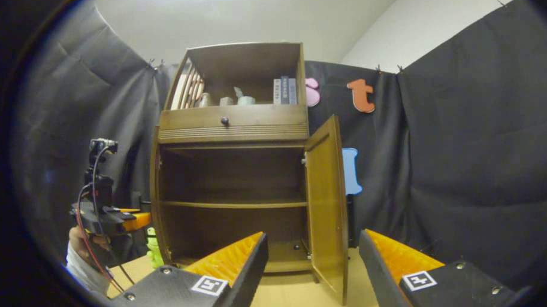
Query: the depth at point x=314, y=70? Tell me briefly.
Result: The distance between the lens and point x=314, y=70 is 113.9 cm.
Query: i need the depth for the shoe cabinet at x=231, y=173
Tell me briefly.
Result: The shoe cabinet at x=231, y=173 sits 95.9 cm from the camera.
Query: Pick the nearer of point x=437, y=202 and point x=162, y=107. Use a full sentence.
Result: For point x=437, y=202 versus point x=162, y=107, closer to the camera is point x=437, y=202.
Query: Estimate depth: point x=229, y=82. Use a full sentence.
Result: The distance between the camera and point x=229, y=82 comes out to 109.3 cm.
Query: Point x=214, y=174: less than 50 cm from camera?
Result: No.
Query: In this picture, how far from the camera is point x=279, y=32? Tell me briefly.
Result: The photo places point x=279, y=32 at a depth of 192.1 cm.
